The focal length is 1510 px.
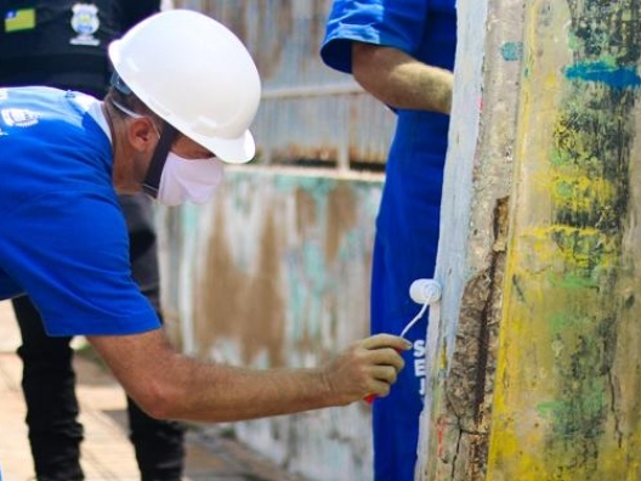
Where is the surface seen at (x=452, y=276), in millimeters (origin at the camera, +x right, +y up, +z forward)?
(256, -70, 2934)

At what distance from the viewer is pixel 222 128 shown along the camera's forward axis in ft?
9.58

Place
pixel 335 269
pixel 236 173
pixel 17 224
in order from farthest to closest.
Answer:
1. pixel 236 173
2. pixel 335 269
3. pixel 17 224

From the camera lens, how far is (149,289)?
5055mm

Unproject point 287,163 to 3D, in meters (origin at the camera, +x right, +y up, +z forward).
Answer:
(-0.15, 0.36, 6.98)

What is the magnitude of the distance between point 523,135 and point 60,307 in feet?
3.16

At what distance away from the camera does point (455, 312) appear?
2.87 m

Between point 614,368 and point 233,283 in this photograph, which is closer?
point 614,368

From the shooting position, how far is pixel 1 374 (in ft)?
28.8

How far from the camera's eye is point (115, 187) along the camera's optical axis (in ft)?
9.95

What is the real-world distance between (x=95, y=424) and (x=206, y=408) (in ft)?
15.0

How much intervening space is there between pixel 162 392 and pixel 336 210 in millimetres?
3243

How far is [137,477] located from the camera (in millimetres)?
6103

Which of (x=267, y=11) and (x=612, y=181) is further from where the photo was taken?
(x=267, y=11)

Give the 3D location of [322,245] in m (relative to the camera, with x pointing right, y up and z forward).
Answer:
(0.01, -0.02, 6.07)

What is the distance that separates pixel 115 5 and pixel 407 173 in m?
1.96

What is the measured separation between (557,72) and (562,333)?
52cm

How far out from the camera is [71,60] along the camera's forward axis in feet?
16.2

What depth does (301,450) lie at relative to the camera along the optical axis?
6104 millimetres

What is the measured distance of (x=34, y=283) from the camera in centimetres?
267

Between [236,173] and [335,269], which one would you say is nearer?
[335,269]

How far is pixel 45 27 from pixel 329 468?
6.61 feet

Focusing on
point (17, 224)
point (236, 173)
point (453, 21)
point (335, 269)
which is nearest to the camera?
point (17, 224)
